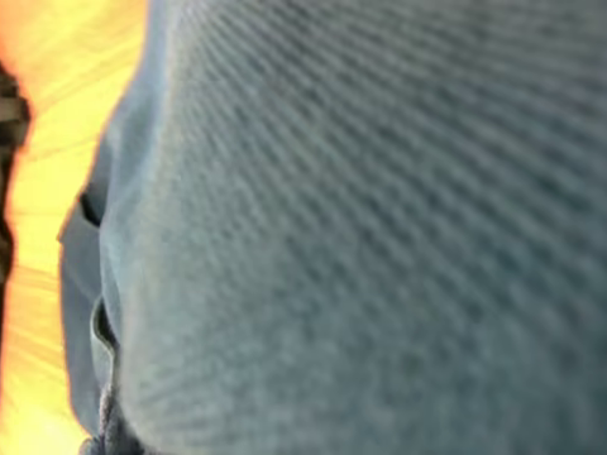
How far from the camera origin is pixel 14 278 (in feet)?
1.476

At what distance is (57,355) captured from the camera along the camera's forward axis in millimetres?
369

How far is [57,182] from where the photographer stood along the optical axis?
371 millimetres

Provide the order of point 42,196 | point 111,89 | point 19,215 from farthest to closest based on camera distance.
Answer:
point 19,215, point 42,196, point 111,89

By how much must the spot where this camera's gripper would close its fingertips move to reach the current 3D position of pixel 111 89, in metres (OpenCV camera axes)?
(-0.143, -0.133, 0.208)

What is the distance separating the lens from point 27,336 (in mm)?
422

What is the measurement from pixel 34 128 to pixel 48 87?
0.048m

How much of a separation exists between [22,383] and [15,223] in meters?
0.162

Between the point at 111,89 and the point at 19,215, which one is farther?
the point at 19,215

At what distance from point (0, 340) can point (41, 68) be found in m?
0.298

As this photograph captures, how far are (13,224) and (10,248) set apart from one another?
0.025 metres

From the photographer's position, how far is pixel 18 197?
1.450 ft

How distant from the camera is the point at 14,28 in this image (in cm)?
45.7

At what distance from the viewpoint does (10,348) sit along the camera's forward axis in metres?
0.459

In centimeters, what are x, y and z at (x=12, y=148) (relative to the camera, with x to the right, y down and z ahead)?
(-29.2, -8.0, 43.7)

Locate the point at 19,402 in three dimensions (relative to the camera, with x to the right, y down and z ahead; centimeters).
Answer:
(-28.4, 17.7, 43.7)

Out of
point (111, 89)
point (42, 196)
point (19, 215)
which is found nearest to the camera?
point (111, 89)

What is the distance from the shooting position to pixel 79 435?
337 mm

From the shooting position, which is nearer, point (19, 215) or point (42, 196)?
point (42, 196)

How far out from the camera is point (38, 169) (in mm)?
403

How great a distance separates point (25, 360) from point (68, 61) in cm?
28.9

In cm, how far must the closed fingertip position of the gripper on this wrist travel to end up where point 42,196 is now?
39.5

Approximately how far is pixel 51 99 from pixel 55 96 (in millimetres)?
10

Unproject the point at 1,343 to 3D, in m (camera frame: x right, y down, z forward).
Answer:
(-0.331, 0.128, 0.480)
